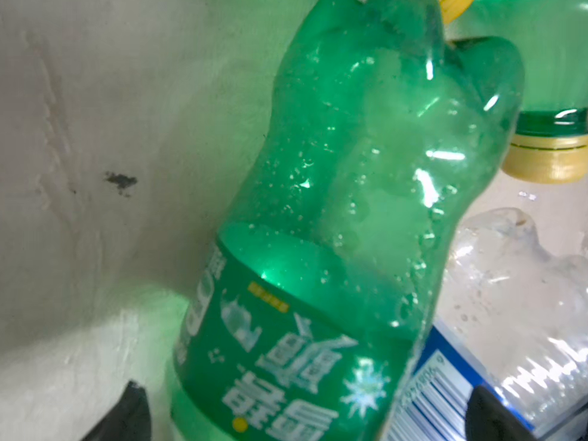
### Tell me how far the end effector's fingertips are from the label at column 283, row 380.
I'd put it at 1.6 centimeters.

